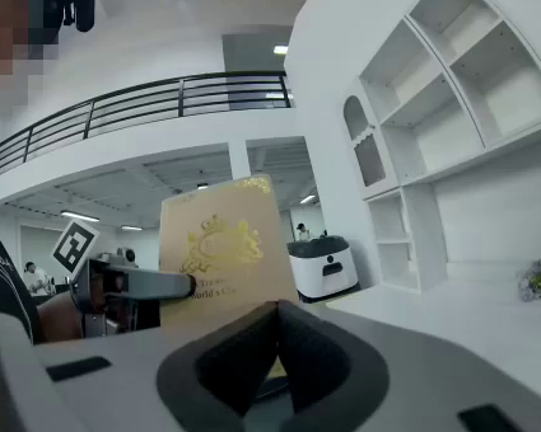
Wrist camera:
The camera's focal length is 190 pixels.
1. Which is farther out, the surface at x=435, y=234 or the surface at x=155, y=187?
Probably the surface at x=155, y=187.
2. The surface at x=178, y=177 closer than the surface at x=407, y=267? True or false?
false
3. How far do you reckon the surface at x=407, y=267 is from the surface at x=317, y=268 (meters)?
My estimate is 0.59 meters.
4. How far are the surface at x=155, y=187 and the surface at x=435, y=234 from each other (meters)?
4.09 meters or so.
